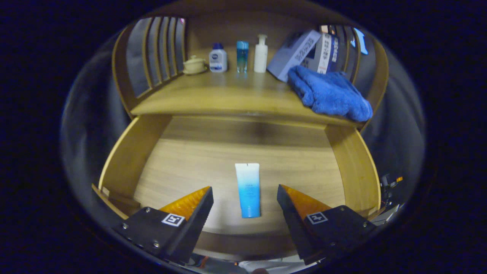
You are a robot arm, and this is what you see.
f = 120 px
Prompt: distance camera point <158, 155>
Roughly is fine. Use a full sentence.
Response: Point <158, 155> has a depth from the camera of 27 centimetres.

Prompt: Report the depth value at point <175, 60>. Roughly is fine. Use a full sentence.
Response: Measured from the camera, point <175, 60> is 30 centimetres away.

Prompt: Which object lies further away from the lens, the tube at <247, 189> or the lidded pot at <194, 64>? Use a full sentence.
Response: For the tube at <247, 189> versus the lidded pot at <194, 64>, the deeper object is the lidded pot.

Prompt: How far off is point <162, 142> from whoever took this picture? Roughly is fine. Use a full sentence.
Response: The range from the camera to point <162, 142> is 30 centimetres.

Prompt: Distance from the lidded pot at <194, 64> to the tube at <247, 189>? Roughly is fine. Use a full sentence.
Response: Between the tube at <247, 189> and the lidded pot at <194, 64>, the distance is 45 centimetres.

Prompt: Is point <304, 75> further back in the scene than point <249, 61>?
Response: nope

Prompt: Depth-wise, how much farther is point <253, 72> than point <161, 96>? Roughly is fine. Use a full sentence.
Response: Behind point <161, 96>, at a greater camera distance, sits point <253, 72>, by 15 centimetres.

